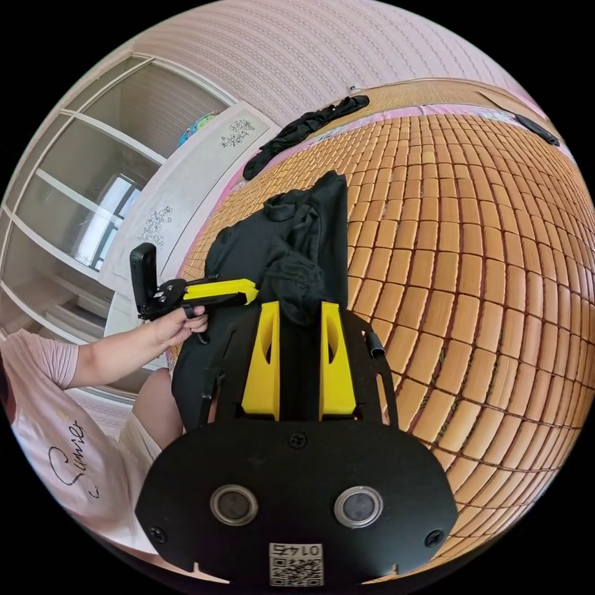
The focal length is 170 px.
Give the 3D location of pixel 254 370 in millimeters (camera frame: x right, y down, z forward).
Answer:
(-19, 30, 72)

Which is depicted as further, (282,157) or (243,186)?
(243,186)

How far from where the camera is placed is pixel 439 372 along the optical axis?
9.9cm

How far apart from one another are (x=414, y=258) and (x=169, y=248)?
1309 millimetres

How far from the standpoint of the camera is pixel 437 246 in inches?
5.17

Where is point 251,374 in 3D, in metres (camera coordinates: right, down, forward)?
(-0.020, 0.031, 0.070)

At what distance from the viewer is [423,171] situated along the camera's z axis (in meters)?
0.161

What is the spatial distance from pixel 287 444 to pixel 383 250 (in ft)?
0.620

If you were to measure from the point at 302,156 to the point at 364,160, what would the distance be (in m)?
0.320

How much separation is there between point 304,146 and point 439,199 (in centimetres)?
61.0

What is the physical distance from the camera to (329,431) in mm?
45

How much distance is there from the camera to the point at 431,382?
0.100 metres

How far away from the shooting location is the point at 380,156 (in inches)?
8.82

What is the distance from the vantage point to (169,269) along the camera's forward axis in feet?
3.195

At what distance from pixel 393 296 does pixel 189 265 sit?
37.26 inches

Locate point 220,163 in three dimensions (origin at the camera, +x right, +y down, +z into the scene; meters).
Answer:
(-0.593, -1.054, 0.993)

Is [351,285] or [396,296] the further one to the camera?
[351,285]

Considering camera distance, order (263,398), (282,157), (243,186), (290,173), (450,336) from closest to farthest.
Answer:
(263,398) → (450,336) → (290,173) → (282,157) → (243,186)

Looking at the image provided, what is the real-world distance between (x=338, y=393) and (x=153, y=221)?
137.7cm

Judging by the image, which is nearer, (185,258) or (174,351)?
(174,351)

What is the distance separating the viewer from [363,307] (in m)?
0.164

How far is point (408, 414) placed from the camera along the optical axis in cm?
10.0

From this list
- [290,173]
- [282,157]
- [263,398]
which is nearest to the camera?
[263,398]
